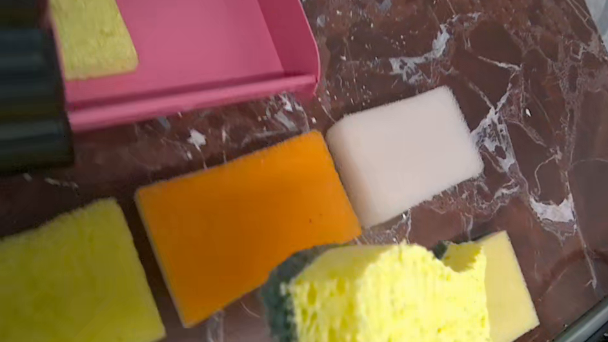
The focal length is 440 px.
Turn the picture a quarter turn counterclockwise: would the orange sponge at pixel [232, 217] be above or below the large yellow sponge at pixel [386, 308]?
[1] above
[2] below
[2] below
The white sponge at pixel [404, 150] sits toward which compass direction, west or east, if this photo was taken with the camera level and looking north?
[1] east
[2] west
[1] east
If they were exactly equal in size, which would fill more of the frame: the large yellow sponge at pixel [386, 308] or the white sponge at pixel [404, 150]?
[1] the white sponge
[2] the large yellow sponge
[2] the large yellow sponge
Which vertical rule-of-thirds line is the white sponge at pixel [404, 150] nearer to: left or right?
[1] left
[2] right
[2] right
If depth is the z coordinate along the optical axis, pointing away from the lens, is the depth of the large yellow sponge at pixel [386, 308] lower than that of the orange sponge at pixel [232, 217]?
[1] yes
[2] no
[1] yes
